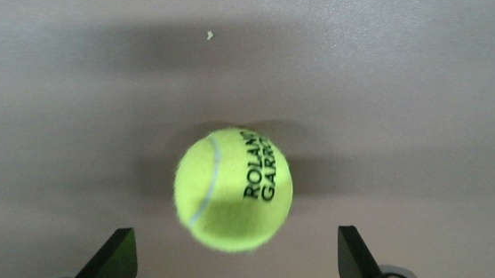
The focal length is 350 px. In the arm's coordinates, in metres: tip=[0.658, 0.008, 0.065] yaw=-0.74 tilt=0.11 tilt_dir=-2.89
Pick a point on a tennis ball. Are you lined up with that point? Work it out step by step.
Tennis ball: pixel (234, 188)
Going straight down, the gripper lands at: (238, 228)
Error right in the image ~ -0.002 m
Error up in the image ~ 0.020 m
Image right, in the arm's axes = (cos(yaw), sin(yaw)) = (cos(-0.74), sin(-0.74)) = (0.738, -0.674)
Image up, in the arm's axes = (-sin(yaw), cos(yaw)) = (0.674, 0.738)
Move = error right * image right + error up * image up = -0.002 * (0.738, -0.674) + 0.020 * (0.674, 0.738) = (0.012, 0.016) m
New position = tip + move = (0.658, 0.008) + (0.012, 0.016) = (0.670, 0.024) m
Distance to move = sqrt(0.012**2 + 0.016**2) = 0.02000 m
Lined up (within 0.02 m)? 0.02000 >= 0.02, so no
